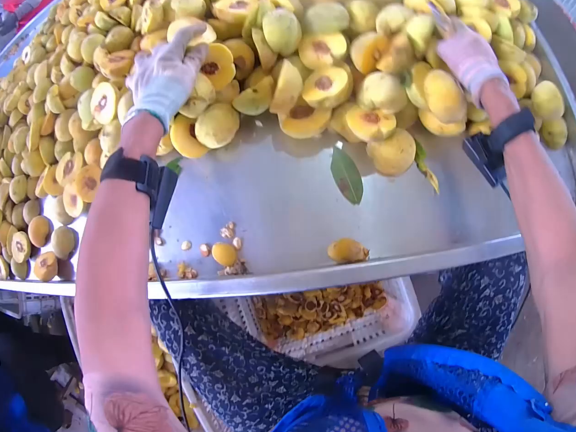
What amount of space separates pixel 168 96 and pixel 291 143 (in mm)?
189

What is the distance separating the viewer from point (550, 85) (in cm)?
24.3

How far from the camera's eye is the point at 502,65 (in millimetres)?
285

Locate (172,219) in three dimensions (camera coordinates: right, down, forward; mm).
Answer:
(-169, 5, 388)

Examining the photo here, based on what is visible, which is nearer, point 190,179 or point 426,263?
point 426,263

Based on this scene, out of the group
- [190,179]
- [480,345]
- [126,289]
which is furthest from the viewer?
[190,179]

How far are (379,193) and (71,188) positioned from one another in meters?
0.513

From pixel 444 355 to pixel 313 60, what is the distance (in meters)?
0.384

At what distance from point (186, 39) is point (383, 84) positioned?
250 mm

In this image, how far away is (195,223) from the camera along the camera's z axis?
384mm

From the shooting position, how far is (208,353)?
350 millimetres

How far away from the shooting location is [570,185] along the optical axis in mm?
305

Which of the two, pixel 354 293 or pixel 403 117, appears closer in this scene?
pixel 403 117

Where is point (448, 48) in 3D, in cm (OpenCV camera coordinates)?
(18.9, -20.4, 25.3)

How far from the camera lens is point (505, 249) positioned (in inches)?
10.99

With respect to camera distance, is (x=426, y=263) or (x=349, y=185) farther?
(x=349, y=185)

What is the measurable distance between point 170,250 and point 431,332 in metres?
0.391

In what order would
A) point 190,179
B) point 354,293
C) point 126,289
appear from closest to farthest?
point 126,289 < point 190,179 < point 354,293

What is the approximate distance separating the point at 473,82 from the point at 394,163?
0.148 metres

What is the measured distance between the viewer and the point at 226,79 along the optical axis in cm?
32.6

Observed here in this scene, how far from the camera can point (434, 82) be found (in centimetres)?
27.3

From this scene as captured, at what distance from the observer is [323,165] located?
396 mm

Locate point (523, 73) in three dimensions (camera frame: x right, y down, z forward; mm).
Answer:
(357, -224, 276)
